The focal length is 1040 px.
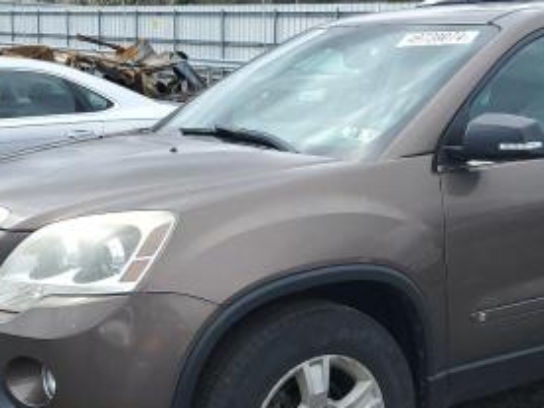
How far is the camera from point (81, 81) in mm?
8971

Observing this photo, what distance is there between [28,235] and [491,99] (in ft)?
5.69

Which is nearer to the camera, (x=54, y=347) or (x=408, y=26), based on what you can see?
(x=54, y=347)

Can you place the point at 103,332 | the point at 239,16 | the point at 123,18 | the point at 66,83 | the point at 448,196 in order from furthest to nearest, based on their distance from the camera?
the point at 123,18 > the point at 239,16 > the point at 66,83 > the point at 448,196 > the point at 103,332

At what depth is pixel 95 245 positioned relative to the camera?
3.15m

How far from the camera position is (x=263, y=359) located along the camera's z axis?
3189 mm

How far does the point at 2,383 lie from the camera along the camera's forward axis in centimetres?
313

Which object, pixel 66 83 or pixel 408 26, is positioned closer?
pixel 408 26

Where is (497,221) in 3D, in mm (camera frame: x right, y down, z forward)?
(819, 62, 3741)

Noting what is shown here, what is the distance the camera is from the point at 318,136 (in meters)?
3.86

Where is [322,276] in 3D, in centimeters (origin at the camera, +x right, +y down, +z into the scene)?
(16, 23, 331)

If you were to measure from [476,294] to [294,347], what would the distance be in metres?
0.82

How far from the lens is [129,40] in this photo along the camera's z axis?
111ft

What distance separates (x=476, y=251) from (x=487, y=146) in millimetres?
407

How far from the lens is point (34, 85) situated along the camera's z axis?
8.71m

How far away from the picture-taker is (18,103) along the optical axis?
28.3 feet

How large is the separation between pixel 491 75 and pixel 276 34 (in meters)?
25.2

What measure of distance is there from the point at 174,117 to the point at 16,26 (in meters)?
37.3

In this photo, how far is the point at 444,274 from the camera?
11.9 ft

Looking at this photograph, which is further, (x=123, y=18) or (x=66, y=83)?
(x=123, y=18)

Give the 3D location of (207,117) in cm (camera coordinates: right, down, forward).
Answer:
(-26, -36, 450)

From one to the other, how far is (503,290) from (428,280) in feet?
1.24

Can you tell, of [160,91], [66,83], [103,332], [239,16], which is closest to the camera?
[103,332]
